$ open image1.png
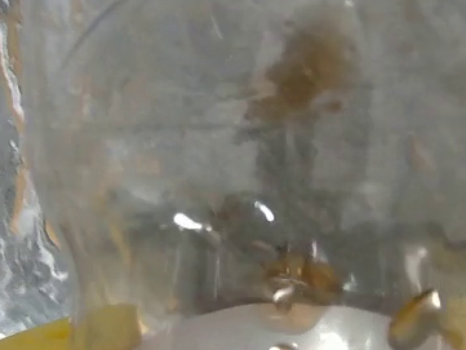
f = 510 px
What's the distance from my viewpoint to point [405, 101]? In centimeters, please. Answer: about 9.3 cm
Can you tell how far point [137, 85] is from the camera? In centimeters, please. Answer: about 10.1 cm
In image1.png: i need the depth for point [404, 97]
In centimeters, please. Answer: about 9.3 cm
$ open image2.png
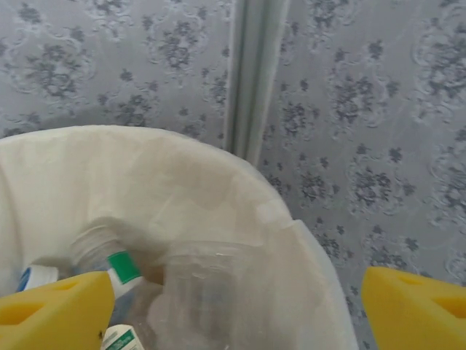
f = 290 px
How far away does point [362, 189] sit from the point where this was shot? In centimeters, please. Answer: about 28.2 cm
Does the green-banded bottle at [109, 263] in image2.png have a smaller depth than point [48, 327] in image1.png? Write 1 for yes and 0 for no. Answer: 0
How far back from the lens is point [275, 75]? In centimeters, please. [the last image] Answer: about 32.8 cm
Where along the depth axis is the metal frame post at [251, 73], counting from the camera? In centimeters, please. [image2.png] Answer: about 33.2 cm
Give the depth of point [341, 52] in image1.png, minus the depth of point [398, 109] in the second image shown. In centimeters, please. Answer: -12.5 cm
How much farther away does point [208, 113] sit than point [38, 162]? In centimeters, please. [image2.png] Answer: about 18.0 cm
